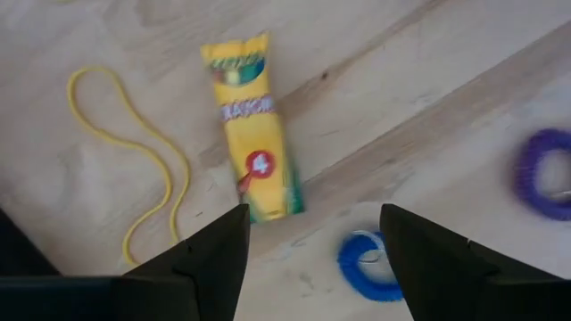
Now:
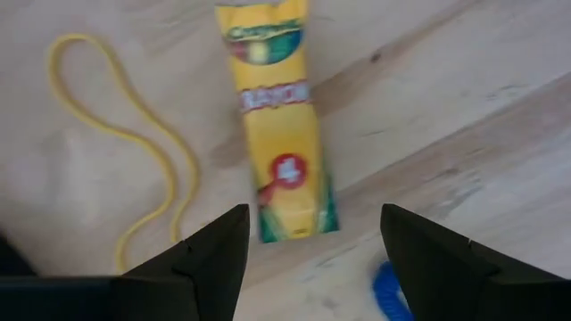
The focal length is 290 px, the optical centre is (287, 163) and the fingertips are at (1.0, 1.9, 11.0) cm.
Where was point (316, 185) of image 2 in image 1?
[283, 175]
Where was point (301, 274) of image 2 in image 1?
[279, 252]
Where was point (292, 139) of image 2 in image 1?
[261, 139]
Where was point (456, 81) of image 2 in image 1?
[388, 90]
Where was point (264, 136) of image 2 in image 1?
[240, 139]
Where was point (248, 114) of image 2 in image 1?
[227, 123]
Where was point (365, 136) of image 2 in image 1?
[322, 136]
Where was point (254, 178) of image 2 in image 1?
[235, 172]
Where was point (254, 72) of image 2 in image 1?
[230, 91]
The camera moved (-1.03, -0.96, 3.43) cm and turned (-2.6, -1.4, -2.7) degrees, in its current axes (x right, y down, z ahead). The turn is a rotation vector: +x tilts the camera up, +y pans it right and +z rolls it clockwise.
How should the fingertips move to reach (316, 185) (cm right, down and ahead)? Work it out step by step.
Same point in image 1: (283, 175)
Lens distortion: small
Corrected for the turn = (283, 175) rotated by (2.6, 1.4, 2.7) degrees = (290, 162)
Disparity in x = 290 − 316 = -26 px
Pixels from centre = 290 − 287 = 3 px
Depth = (focal length × move right − pixels from centre × move ahead) / disparity = (290 × (-1.03) − 3 × 3.43) / (-26) = (-298.7 − 10.29) / (-26) = -308.99 / (-26) = 11.9 cm
Right of the camera = (x − centre x) × depth / focal length = (316 − 287) × 11.9 / 290 = 1.2 cm
Down from the camera = (y − centre y) × depth / focal length = (185 − 163) × 11.9 / 290 = 0.9 cm
From the fingertips = (right, down, depth) − fingertips = (1.2, 0.9, 11.9) − (1.0, 1.9, 11.0) = (0.2, -1.0, 0.9) cm
Between the fingers? maybe
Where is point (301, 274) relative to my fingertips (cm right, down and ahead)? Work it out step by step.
Same point in image 1: (279, 252)
Lens distortion: small
Corrected for the turn = (279, 252) rotated by (2.6, 1.4, 2.7) degrees = (282, 237)
Disparity in y = 237 − 274 = -37 px
Pixels from centre = 237 − 163 = 74 px
Depth = (focal length × move down − pixels from centre × move ahead) / disparity = (290 × (-0.96) − 74 × 3.43) / (-37) = (-278.4 − 253.82) / (-37) = -532.22 / (-37) = 14.4 cm
Right of the camera = (x − centre x) × depth / focal length = (301 − 287) × 14.4 / 290 = 0.7 cm
Down from the camera = (y − centre y) × depth / focal length = (274 − 163) × 14.4 / 290 = 5.5 cm
From the fingertips = (right, down, depth) − fingertips = (0.7, 5.5, 14.4) − (1.0, 1.9, 11.0) = (-0.3, 3.6, 3.4) cm
Between the fingers? no
